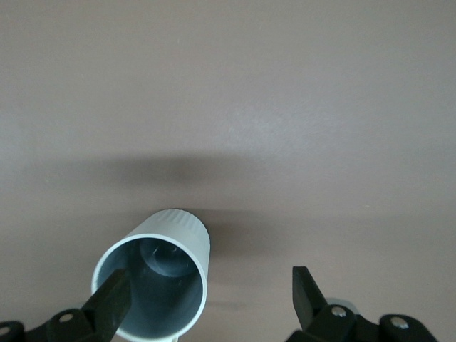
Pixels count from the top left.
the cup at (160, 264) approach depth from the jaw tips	105 mm.
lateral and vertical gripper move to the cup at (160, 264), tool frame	57 mm to the left / 45 mm down.
